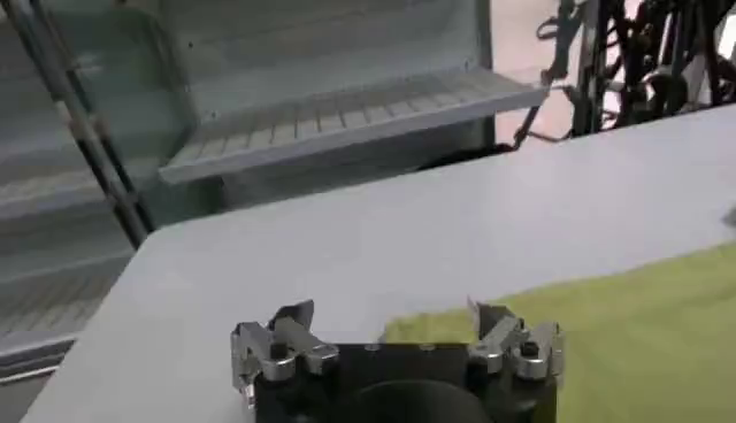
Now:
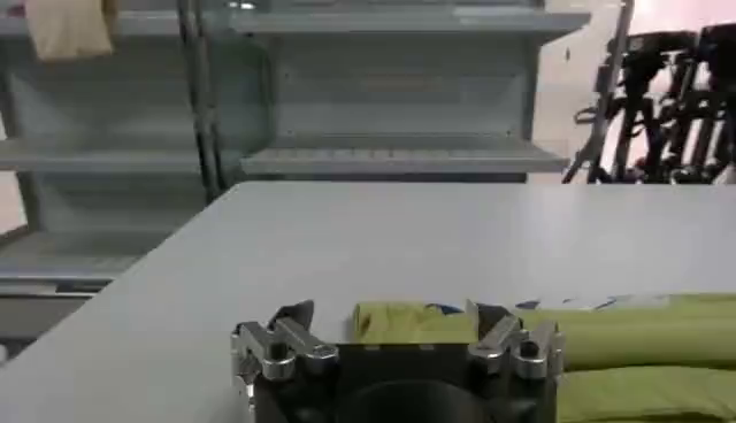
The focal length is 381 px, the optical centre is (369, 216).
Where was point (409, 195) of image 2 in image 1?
[400, 203]
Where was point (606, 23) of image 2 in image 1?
out of view
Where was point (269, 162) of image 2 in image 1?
[195, 164]
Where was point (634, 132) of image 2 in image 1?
[608, 42]
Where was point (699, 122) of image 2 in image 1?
[671, 14]
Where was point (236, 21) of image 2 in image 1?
out of view
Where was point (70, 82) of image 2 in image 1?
out of view
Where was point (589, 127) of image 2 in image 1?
[553, 42]
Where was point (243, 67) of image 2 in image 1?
[125, 45]
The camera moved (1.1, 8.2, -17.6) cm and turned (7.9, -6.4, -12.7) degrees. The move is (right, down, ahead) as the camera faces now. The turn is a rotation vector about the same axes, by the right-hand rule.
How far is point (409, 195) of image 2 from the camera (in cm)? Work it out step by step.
Match in image 1: (400, 203)
Lens distortion: small
Corrected for the turn = (400, 203) rotated by (-7.9, 6.4, 12.7) degrees = (440, 268)
Disparity in y = 268 − 195 = 73 px
Pixels from centre = 268 − 216 = 52 px
Depth = (focal length × move down − pixels from centre × move ahead) ÷ disparity = (381 × 8.2 − 52 × (-17.6)) ÷ 73 = (3124.2 − (-915.2)) ÷ 73 = 4039.4 ÷ 73 = 55.3 cm
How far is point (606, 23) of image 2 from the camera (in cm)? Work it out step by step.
Match in image 1: out of view, so can't triangulate
Estimated depth ≈ 125.5 cm
